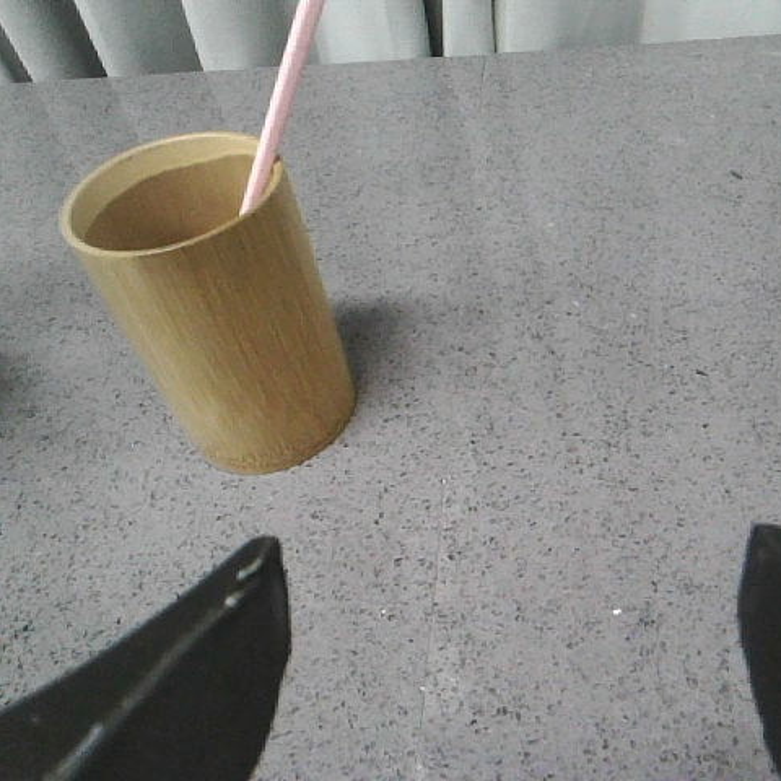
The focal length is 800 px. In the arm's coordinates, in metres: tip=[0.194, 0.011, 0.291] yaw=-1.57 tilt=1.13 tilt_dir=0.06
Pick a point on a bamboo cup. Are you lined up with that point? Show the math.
Bamboo cup: pixel (215, 293)
Going straight down, the gripper lands: below the picture
Offset right in the picture ≈ -0.120 m
Offset up in the picture ≈ 0.162 m
Picture right, in the arm's axes = (cos(yaw), sin(yaw)) = (cos(-1.57), sin(-1.57)) = (0.001, -1.000)
Picture up, in the arm's axes = (-sin(yaw), cos(yaw)) = (1.000, 0.001)
Move = offset right · picture right + offset up · picture up = -0.120 · (0.001, -1.000) + 0.162 · (1.000, 0.001) = (0.162, 0.120) m
New position = tip + move = (0.194, 0.011) + (0.162, 0.120) = (0.356, 0.131) m
Distance to move = √(0.162² + 0.120²) = 0.202 m
Lined up (within 0.02 m)? 0.202 ≥ 0.02, so no
